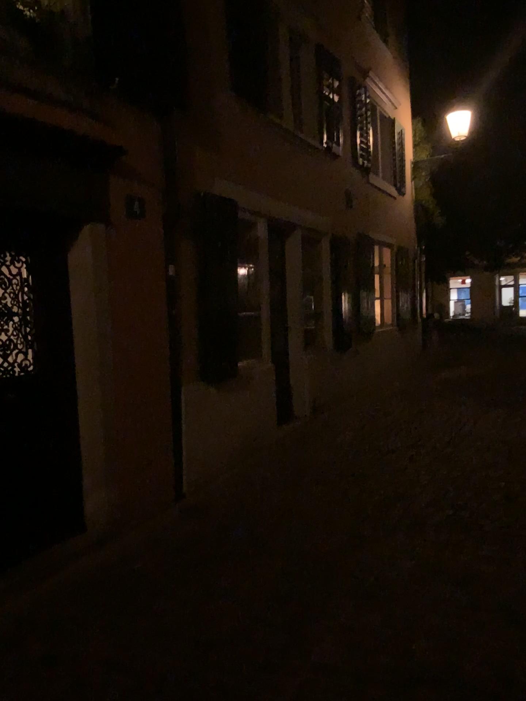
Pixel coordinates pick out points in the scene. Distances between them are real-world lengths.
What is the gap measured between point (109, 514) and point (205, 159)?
2878mm

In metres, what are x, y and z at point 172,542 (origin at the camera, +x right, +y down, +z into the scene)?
(-0.56, 1.25, 3.68)

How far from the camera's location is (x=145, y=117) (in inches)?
163

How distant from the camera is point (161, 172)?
4.29 m

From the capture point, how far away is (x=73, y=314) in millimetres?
3676

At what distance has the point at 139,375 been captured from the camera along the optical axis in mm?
4078

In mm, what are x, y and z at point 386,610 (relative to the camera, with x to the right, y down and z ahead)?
(596, 1283, 2801)

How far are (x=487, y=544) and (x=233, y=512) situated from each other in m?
1.68

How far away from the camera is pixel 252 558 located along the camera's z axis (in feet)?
11.2

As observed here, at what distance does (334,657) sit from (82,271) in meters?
2.57

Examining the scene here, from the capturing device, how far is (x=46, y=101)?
10.8 ft

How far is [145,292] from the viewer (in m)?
4.13

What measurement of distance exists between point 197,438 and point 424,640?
8.33 ft

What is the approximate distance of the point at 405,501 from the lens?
13.7ft

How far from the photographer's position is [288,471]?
16.2ft

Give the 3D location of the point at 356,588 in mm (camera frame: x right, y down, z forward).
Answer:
(488, 1273, 3027)

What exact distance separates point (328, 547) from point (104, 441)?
155 centimetres
